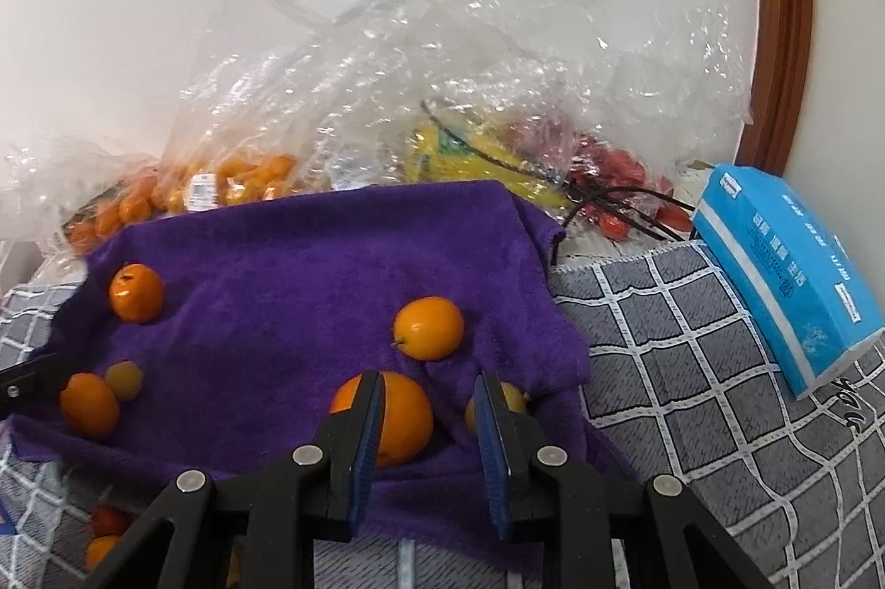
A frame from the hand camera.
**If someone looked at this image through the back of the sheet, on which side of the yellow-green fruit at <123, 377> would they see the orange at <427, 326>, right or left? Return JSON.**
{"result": "left"}

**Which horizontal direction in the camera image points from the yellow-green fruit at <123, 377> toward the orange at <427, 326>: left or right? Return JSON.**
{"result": "right"}

